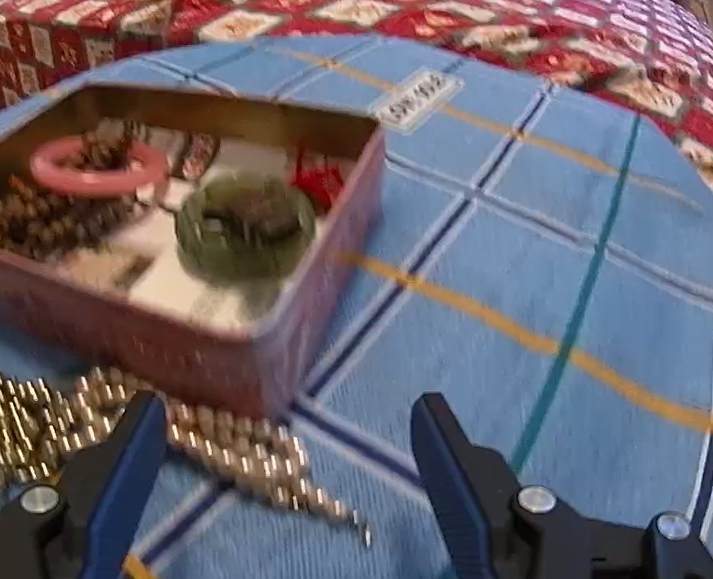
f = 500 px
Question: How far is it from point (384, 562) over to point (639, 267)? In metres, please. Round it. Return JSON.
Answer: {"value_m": 0.19}

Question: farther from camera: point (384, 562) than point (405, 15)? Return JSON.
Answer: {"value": false}

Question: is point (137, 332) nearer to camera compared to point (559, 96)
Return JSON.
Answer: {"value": true}

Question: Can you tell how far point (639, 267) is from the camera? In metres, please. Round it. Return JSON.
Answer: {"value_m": 0.23}

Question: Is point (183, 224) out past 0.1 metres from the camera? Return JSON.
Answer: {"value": true}

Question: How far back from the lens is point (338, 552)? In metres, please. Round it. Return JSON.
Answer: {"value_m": 0.14}

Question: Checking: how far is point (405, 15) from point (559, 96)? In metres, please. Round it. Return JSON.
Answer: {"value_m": 0.25}

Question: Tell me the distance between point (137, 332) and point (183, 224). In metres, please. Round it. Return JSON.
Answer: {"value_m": 0.08}

